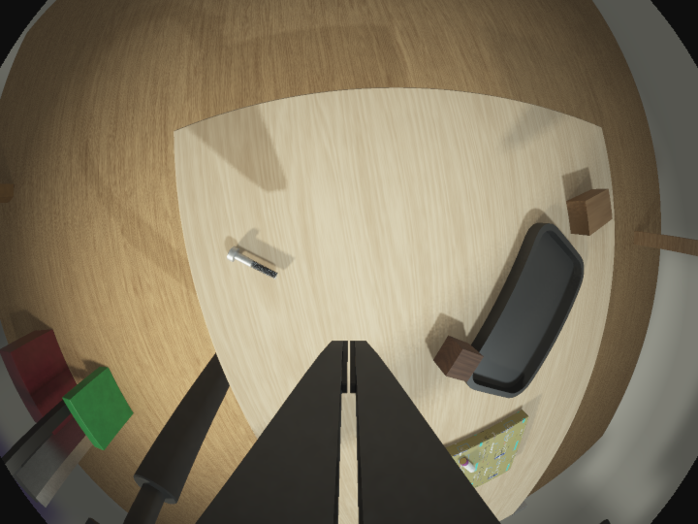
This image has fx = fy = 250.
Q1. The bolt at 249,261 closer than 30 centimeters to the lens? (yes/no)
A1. Yes.

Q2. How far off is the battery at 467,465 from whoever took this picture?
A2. 21.9 centimeters.

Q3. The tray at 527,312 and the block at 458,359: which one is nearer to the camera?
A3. The block.

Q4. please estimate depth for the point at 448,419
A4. 22.9 centimeters.

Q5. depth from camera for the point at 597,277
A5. 23.0 centimeters.

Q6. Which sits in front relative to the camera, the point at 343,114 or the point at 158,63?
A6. The point at 343,114.

